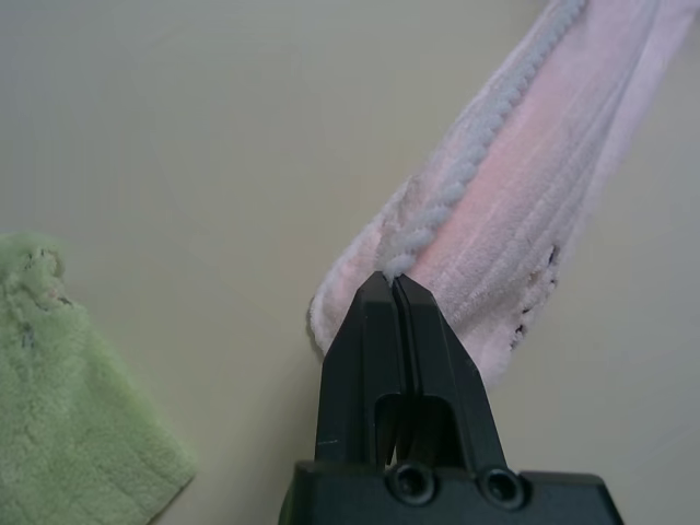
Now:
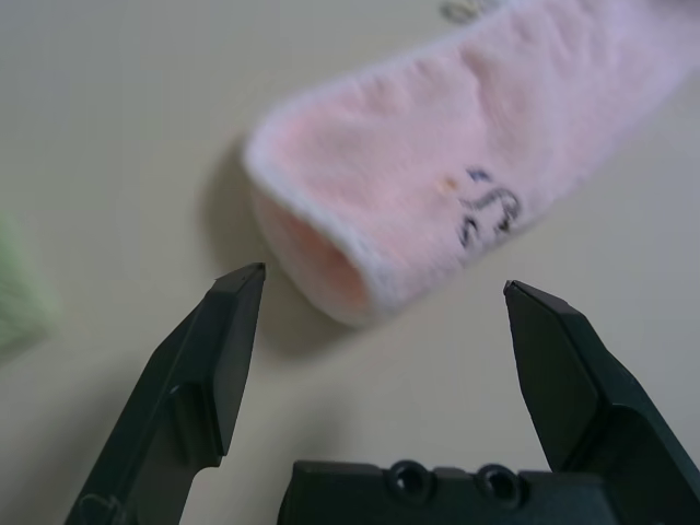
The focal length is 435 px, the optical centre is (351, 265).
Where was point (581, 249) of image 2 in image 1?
[628, 262]
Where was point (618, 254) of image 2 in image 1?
[669, 253]
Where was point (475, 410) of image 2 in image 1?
[564, 450]
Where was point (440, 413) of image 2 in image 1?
[531, 461]
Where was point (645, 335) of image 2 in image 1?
out of view
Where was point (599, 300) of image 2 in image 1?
[662, 306]
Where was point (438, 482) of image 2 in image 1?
on the gripper
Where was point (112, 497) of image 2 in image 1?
on the gripper
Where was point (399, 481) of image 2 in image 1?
on the gripper
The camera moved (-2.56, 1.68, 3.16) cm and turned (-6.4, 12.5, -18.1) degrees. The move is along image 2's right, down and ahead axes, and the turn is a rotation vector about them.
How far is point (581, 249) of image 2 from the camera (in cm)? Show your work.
Match in image 1: (628, 262)
Lens distortion: small
With the camera's turn undone = (628, 262) rotated by (6.4, -12.5, 18.1) degrees = (506, 280)
Shift in x = 506 − 581 = -75 px
Pixels from centre = 506 − 351 = 155 px
Depth = (focal length × move right − pixels from centre × move ahead) ÷ shift = (435 × (-2.56) − 155 × 3.16) ÷ (-75) = (-1113.6 − 489.8) ÷ (-75) = -1603.4 ÷ (-75) = 21.4 cm
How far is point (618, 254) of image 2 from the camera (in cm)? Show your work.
Match in image 1: (669, 253)
Lens distortion: small
With the camera's turn undone = (669, 253) rotated by (6.4, -12.5, 18.1) degrees = (539, 283)
Shift in x = 539 − 618 = -79 px
Pixels from centre = 539 − 351 = 188 px
Depth = (focal length × move right − pixels from centre × move ahead) ÷ shift = (435 × (-2.56) − 188 × 3.16) ÷ (-79) = (-1113.6 − 594.08) ÷ (-79) = -1707.68 ÷ (-79) = 21.6 cm
